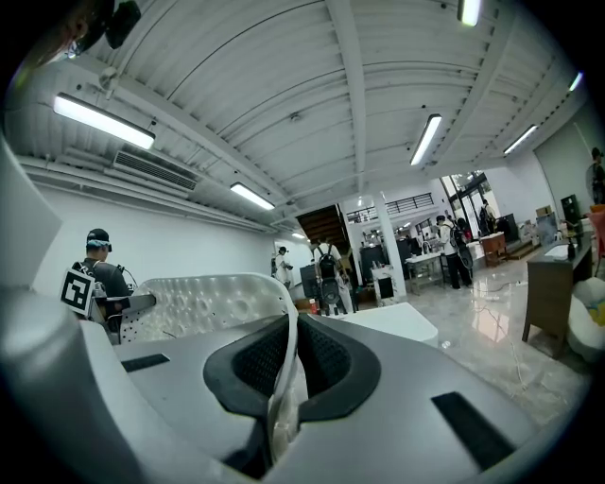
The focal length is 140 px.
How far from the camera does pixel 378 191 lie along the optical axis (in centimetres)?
314.8

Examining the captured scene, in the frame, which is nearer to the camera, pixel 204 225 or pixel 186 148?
pixel 186 148

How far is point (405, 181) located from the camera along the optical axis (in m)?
2.958

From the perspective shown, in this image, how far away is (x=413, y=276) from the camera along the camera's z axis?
289.9 cm

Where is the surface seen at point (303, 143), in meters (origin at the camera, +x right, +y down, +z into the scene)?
(0.037, -1.400, 1.793)

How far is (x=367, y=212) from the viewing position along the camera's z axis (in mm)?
4448

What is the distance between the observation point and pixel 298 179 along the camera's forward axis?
2.679 meters

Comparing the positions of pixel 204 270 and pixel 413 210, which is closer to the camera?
pixel 204 270

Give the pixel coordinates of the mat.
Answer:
(218,303)

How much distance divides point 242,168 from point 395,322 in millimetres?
2492

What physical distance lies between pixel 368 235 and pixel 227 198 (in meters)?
3.999

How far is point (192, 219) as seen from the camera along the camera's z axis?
2412mm

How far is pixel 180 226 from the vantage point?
2145mm

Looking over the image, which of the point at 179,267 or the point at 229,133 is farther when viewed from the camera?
the point at 179,267

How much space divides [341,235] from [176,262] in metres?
4.134

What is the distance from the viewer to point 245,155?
1782mm

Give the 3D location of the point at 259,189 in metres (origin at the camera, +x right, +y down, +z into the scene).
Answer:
(-0.838, -1.050, 2.712)

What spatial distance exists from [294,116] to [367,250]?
121.50 inches
